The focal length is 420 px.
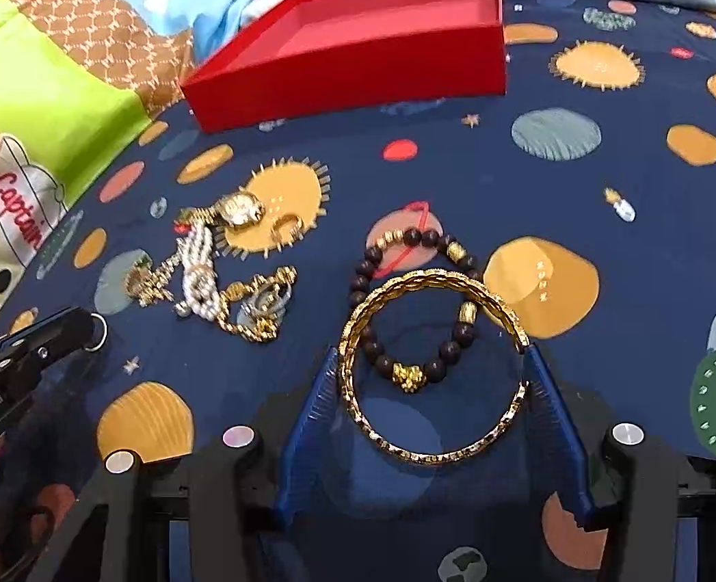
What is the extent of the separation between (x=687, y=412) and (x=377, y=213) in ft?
0.522

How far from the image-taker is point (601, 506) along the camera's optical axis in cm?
5.9

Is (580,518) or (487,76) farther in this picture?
(487,76)

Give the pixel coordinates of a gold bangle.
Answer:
(431, 372)

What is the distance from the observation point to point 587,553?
9.3cm

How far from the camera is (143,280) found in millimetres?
227

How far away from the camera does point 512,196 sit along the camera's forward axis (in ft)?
0.596

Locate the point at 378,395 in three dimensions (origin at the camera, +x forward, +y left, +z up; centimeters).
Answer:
(14.7, -0.6, -3.7)

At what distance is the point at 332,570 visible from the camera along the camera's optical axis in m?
0.115

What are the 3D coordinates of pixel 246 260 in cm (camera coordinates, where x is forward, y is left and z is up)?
(21.1, 5.7, 1.4)

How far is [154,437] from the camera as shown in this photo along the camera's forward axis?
0.533ft

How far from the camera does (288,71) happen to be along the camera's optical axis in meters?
0.253

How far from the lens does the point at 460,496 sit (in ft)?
0.387

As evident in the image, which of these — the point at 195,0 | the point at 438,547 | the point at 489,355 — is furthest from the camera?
the point at 195,0

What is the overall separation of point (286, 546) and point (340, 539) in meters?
0.020

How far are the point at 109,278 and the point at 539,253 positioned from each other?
250mm

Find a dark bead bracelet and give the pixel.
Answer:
[411, 296]

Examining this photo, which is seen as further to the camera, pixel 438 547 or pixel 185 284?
pixel 185 284

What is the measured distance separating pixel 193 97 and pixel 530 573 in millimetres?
348
